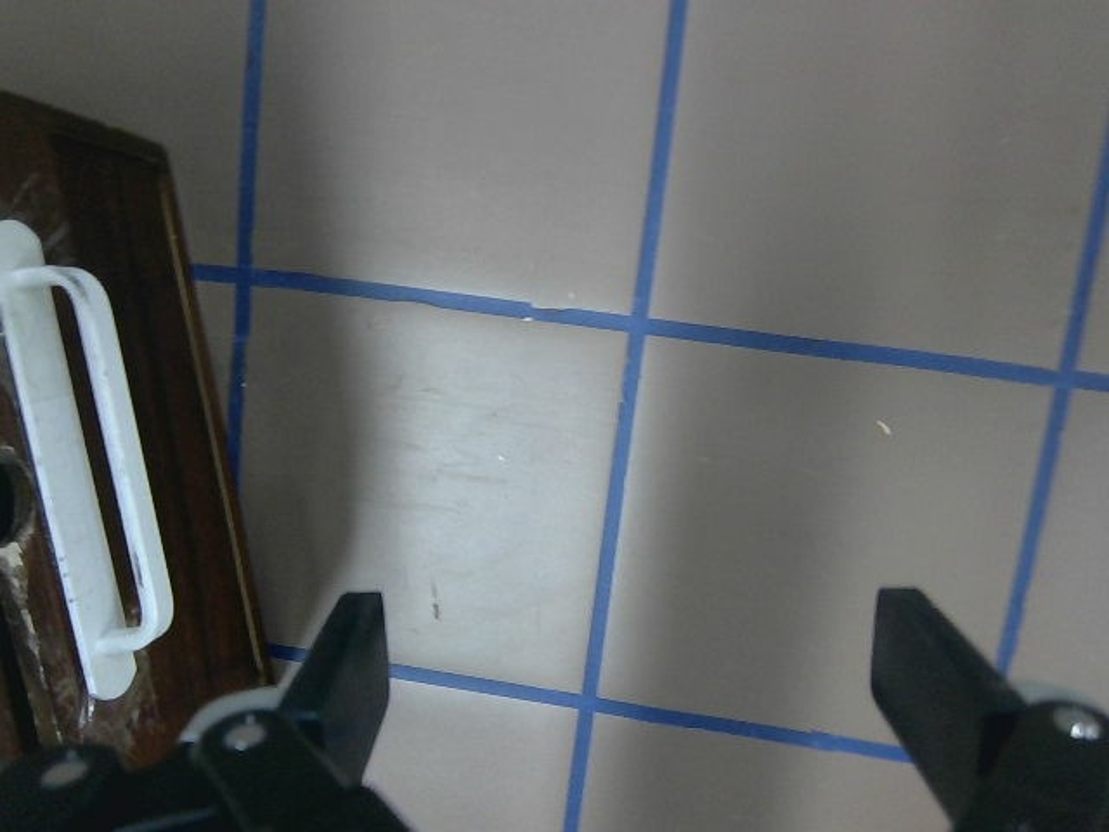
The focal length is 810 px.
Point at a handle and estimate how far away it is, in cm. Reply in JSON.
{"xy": [37, 354], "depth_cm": 32.2}
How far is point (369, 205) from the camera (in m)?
0.462
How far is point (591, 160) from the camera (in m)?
0.447
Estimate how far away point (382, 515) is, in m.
0.490
